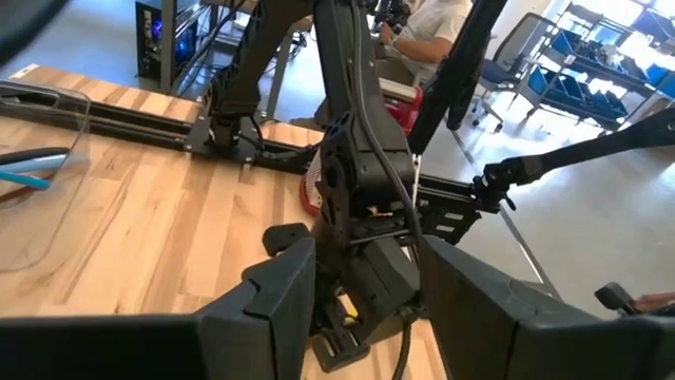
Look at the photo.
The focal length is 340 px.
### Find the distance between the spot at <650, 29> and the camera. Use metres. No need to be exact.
Depth: 3.71 m.

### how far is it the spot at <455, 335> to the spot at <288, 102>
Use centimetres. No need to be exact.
Approximately 258 cm.

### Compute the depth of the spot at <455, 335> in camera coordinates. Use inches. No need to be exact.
3 in.

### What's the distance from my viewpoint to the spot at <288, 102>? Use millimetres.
2533 mm or so.

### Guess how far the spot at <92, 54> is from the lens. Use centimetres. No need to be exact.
The camera is 235 cm from the spot at <92, 54>.

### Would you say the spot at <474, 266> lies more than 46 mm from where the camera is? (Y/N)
Y

